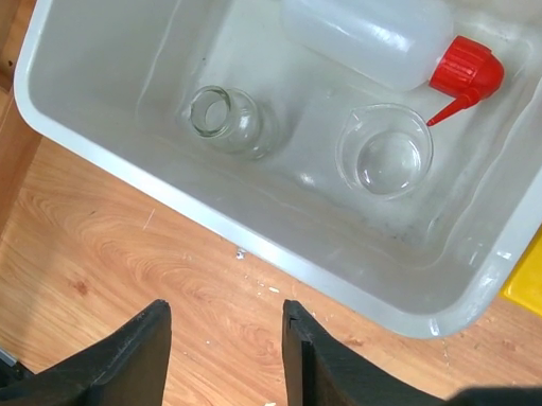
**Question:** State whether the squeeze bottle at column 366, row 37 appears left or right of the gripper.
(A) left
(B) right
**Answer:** B

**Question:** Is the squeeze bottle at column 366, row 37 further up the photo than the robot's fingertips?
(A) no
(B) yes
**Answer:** B

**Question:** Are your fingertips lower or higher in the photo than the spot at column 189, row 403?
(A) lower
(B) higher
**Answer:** B

